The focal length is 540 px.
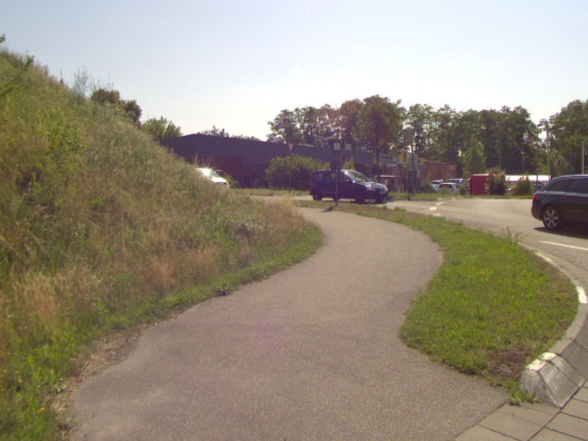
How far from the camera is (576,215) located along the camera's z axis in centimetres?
1392

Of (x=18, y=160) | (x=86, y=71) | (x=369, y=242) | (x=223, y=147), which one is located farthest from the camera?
(x=223, y=147)

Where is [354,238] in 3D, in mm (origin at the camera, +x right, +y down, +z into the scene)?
(1403, 387, 12831)

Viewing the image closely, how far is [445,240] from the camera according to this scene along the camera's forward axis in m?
11.1

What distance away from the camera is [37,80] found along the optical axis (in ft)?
45.5

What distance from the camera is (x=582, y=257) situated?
10.1 m

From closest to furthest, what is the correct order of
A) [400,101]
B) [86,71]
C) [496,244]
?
[496,244], [86,71], [400,101]

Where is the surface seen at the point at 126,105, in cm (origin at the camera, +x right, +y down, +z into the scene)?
(-2029, -1332, 6286)

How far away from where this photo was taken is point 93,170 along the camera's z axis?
10.3 metres

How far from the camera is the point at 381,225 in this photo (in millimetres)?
15386

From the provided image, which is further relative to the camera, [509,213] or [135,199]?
[509,213]

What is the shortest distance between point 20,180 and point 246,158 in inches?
2257

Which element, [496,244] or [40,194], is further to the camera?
[496,244]

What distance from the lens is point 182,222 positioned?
418 inches

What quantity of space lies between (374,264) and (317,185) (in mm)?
19252

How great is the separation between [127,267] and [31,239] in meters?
1.38

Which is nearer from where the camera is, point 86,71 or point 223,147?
point 86,71

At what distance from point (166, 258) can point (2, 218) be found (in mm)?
2321

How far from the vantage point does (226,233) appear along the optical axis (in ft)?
36.5

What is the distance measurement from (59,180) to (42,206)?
0.54m

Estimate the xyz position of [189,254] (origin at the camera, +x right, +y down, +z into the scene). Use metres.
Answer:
(-1.72, 0.52, 8.78)

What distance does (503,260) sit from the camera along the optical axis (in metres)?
8.59

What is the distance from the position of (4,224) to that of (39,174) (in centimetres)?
178
